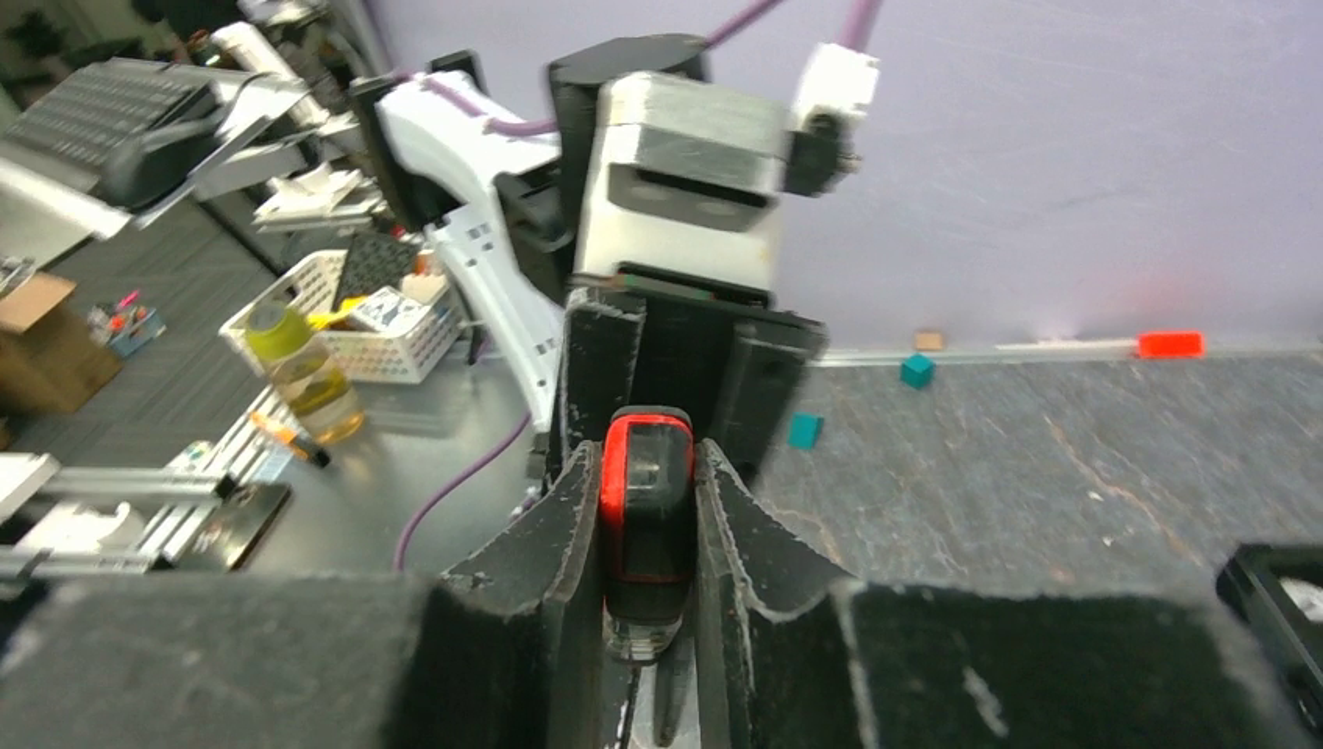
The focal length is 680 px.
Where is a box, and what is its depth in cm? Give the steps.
Location: (56, 367)
Endpoints: (60, 278), (60, 412)
Size in pixels = 412 - 278 = 134 px
Physical size ≈ 49.7 cm
Distance = focal length · physical size / size in pixels = 680 · 49.7 / 134 = 252.2 cm
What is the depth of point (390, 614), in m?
0.034
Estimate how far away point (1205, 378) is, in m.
0.671
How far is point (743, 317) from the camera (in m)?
0.196
